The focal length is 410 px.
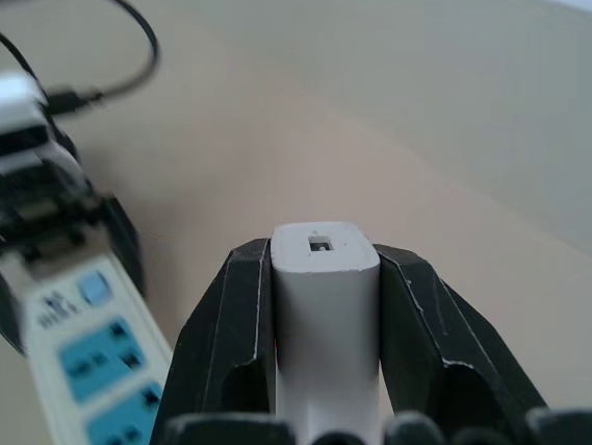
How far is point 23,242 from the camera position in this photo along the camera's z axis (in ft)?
0.785

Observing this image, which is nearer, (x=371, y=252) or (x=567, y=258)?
(x=371, y=252)

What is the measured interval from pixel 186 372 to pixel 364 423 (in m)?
0.050

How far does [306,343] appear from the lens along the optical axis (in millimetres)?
83

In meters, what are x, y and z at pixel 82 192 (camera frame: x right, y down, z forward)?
(-0.134, -0.019, 0.253)

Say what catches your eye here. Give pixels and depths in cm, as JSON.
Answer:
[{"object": "white charger", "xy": [324, 295], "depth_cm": 8.0}]

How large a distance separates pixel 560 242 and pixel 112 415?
0.299 metres

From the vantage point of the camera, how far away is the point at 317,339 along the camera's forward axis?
0.083m

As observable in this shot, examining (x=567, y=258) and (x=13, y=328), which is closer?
(x=13, y=328)

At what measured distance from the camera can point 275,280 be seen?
8.1cm

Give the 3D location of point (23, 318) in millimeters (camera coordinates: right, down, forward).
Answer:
(-147, 52, 217)

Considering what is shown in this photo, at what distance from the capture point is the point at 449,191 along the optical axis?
0.321 metres

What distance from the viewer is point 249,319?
64mm

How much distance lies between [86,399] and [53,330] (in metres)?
0.046

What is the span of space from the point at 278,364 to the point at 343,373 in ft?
0.045

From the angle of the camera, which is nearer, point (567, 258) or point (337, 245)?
point (337, 245)

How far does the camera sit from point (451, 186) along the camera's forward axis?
1.062ft

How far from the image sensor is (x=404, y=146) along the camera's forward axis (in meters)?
0.353
